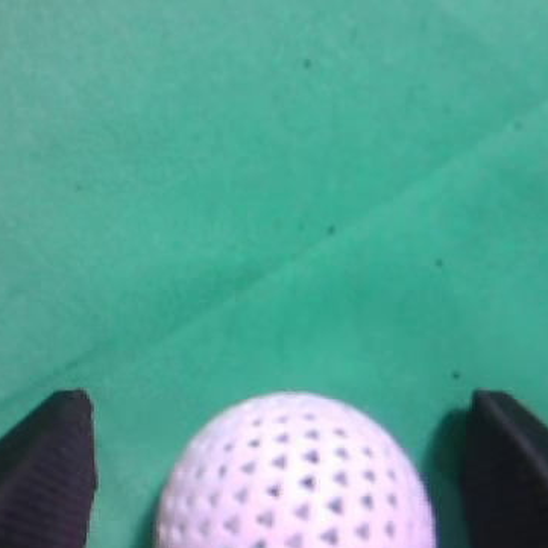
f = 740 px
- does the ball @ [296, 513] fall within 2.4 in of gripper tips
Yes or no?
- yes
